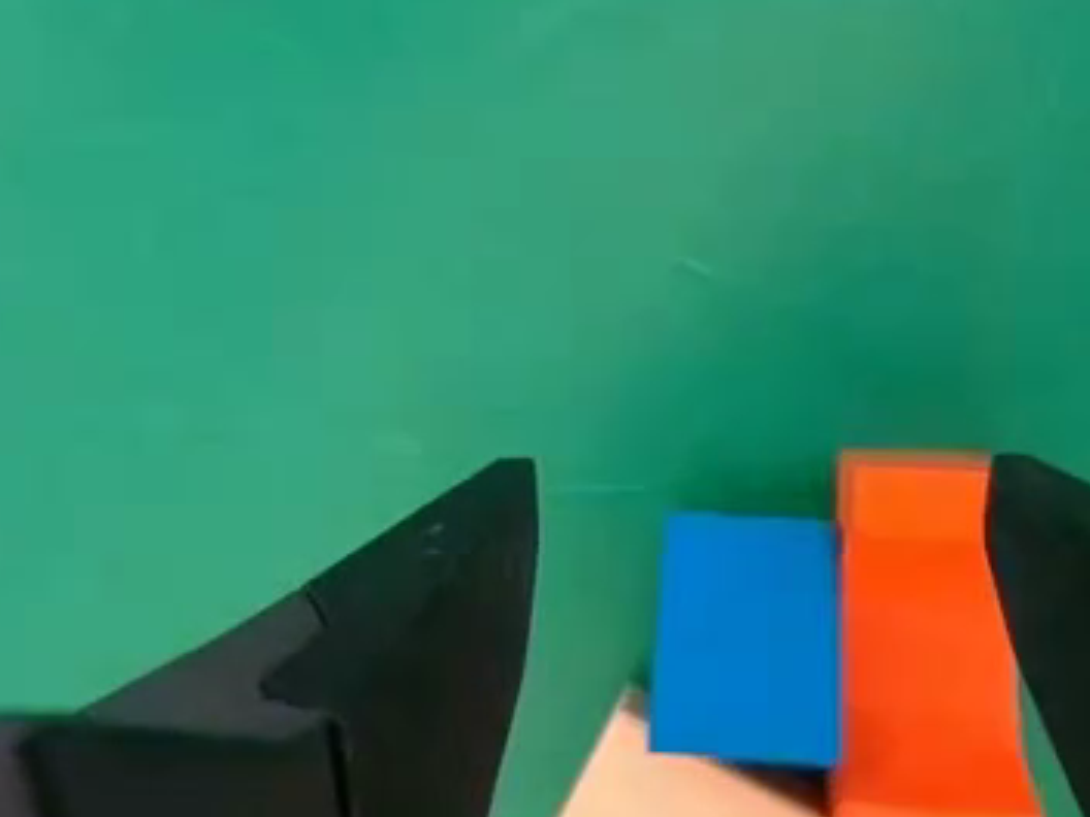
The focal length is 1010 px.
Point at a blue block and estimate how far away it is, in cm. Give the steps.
Pixel: (744, 639)
Opposite edges: (744, 515), (744, 762)
Size in the image = 762 - 515 = 247 px
True size ≈ 3.7 cm
Depth = focal length × true size / size in the image = 1010 × 3.7 / 247 = 15.1 cm
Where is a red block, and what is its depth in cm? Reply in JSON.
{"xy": [936, 660], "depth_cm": 15.9}
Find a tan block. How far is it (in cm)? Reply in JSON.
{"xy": [670, 812], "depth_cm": 16.2}
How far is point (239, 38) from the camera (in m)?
0.182
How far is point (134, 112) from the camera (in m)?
0.183
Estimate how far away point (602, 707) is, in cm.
17.5
